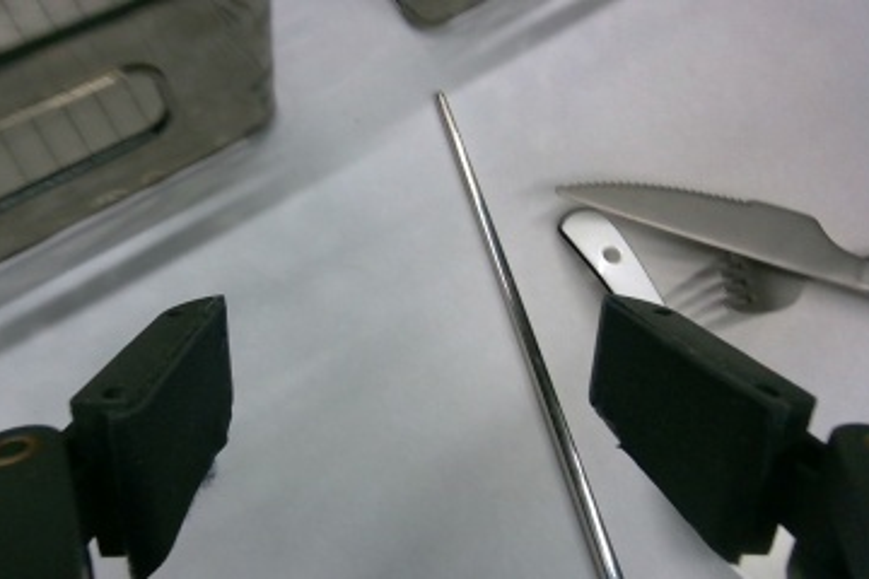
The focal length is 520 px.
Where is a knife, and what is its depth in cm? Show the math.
Pixel: (756, 230)
Edges: (718, 247), (732, 198)
Span in pixels = sqrt((732 - 718)^2 + (247 - 198)^2) = 51 px
Real span ≈ 1.7 cm
Distance = focal length * real span / span in pixels = 520 * 1.7 / 51 = 17.3 cm
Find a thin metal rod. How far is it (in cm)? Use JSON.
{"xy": [582, 500], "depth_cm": 16.8}
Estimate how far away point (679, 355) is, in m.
0.079
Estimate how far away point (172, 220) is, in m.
0.167
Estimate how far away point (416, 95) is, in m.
0.186
